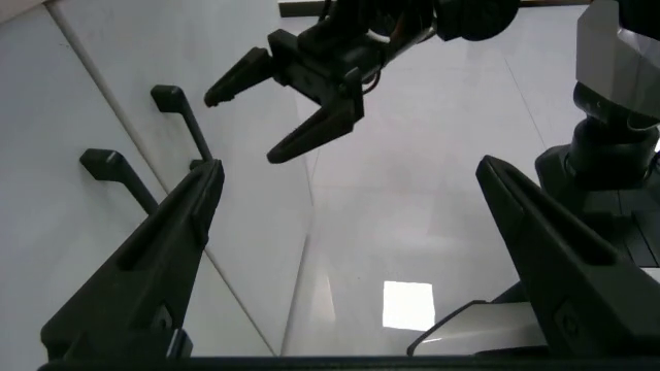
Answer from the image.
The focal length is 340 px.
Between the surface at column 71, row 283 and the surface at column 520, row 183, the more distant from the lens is the surface at column 71, row 283.
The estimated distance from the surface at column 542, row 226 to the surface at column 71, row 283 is 268 millimetres.
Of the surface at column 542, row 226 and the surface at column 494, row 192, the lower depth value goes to the surface at column 542, row 226.
